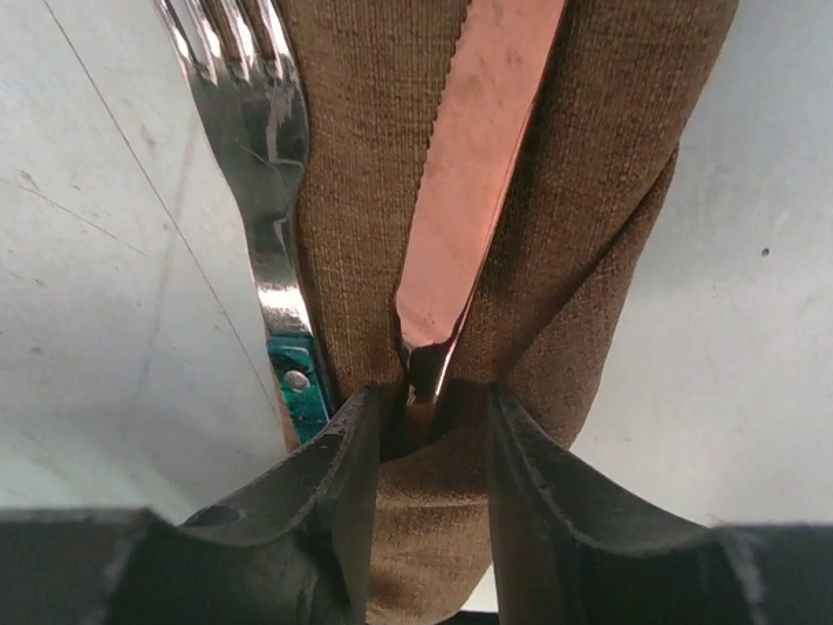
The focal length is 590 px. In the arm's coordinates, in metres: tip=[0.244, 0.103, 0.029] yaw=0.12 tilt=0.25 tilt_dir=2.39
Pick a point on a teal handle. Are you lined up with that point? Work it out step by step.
Teal handle: at (291, 350)
Where the gripper would land: (433, 397)
Error right in the image ~ -0.035 m
Error up in the image ~ 0.011 m
Image right, in the arm's axes = (cos(yaw), sin(yaw)) = (cos(0.12), sin(0.12)) = (0.993, 0.120)
Image up, in the arm's axes = (-sin(yaw), cos(yaw)) = (-0.120, 0.993)
Move = error right * image right + error up * image up = -0.035 * (0.993, 0.120) + 0.011 * (-0.120, 0.993) = (-0.036, 0.007) m
Goal = tip + move = (0.244, 0.103) + (-0.036, 0.007) = (0.208, 0.110) m
Length of the move = sqrt((-0.036)**2 + 0.007**2) = 0.037 m
Lined up (within 0.02 m)? 0.037 >= 0.02, so no
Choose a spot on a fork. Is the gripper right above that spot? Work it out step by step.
Fork: at (243, 83)
Where the gripper would land: (433, 397)
Error right in the image ~ -0.038 m
Error up in the image ~ 0.072 m
Image right, in the arm's axes = (cos(yaw), sin(yaw)) = (cos(0.12), sin(0.12)) = (0.993, 0.120)
Image up, in the arm's axes = (-sin(yaw), cos(yaw)) = (-0.120, 0.993)
Move = error right * image right + error up * image up = -0.038 * (0.993, 0.120) + 0.072 * (-0.120, 0.993) = (-0.046, 0.067) m
Goal = tip + move = (0.244, 0.103) + (-0.046, 0.067) = (0.198, 0.170) m
Length of the move = sqrt((-0.046)**2 + 0.067**2) = 0.081 m
Lined up (within 0.02 m)? 0.081 >= 0.02, so no
